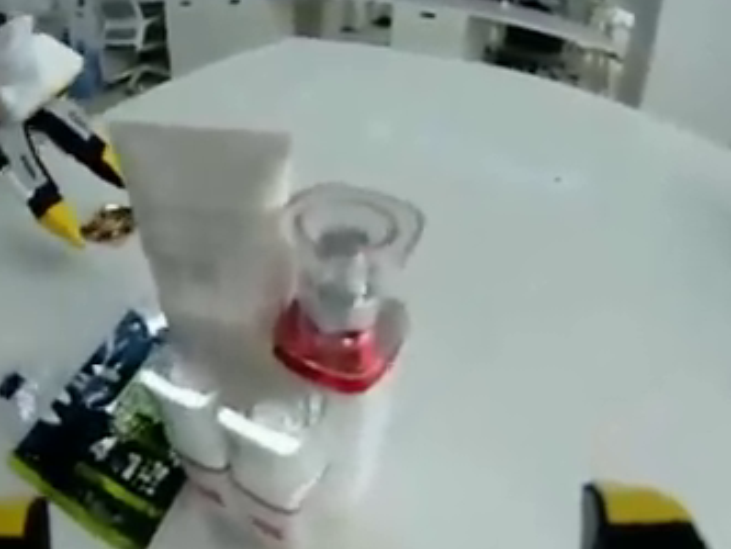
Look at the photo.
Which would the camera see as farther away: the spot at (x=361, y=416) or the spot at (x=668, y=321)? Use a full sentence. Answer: Comparing how far the spot at (x=361, y=416) and the spot at (x=668, y=321) are from the camera, the farther is the spot at (x=668, y=321).
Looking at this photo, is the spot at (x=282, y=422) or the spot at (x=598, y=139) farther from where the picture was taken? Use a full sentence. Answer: Of the spot at (x=282, y=422) and the spot at (x=598, y=139), the more distant from the viewpoint is the spot at (x=598, y=139).
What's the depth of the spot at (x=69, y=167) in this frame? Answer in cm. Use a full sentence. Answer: The range from the camera to the spot at (x=69, y=167) is 50.2 centimeters.
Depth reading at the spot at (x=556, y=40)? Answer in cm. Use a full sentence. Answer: From the viewpoint of this photo, the spot at (x=556, y=40) is 274.7 centimeters away.
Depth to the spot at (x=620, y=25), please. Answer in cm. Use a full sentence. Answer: In camera coordinates, the spot at (x=620, y=25) has a depth of 362.0 centimeters.
